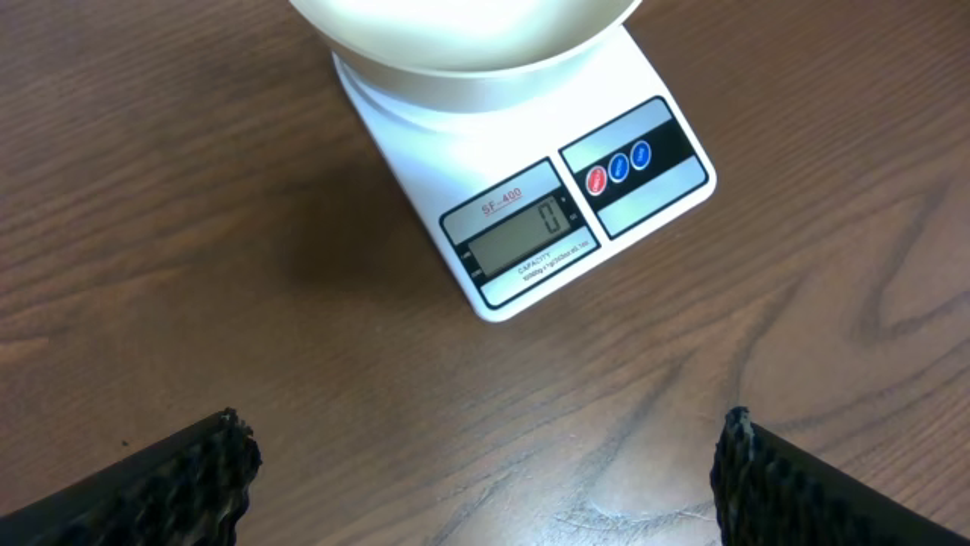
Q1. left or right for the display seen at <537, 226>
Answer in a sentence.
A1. The display seen at <537, 226> is positioned to the gripper's right.

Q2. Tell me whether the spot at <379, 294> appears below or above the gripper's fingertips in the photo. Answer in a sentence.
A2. In the photo, the spot at <379, 294> is above the gripper's fingertips.

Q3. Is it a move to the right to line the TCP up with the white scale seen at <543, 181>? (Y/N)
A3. Y

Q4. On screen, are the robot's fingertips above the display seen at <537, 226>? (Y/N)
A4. N.

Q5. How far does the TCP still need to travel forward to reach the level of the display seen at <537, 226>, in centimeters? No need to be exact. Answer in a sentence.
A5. The gripper's remaining advance to be level with the display seen at <537, 226> is 17 cm.

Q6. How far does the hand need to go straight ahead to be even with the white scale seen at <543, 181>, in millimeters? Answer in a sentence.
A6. The forward offset of the white scale seen at <543, 181> from the gripper's fingertips along the approach axis is 181 mm.

